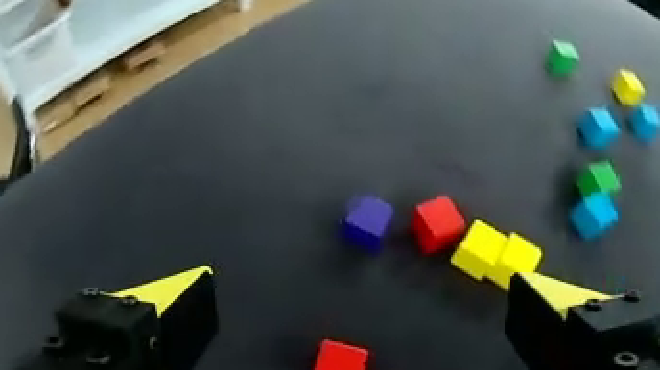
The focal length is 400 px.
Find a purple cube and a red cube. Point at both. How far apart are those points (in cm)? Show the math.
Purple cube: at (365, 225), depth ≈ 29.9 cm
Red cube: at (438, 223), depth ≈ 30.5 cm
Gap in the image plane ≈ 5.7 cm
Depth gap = 30.5 - 29.9 = 0.6 cm
Total distance = √(gap in the image plane² + depth gap²) = √(5.7² + 0.6²) = 5.7 cm
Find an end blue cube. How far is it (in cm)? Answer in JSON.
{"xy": [645, 119], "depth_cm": 41.7}
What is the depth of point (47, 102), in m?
1.30
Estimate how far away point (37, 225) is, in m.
0.28
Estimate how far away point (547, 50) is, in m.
0.54
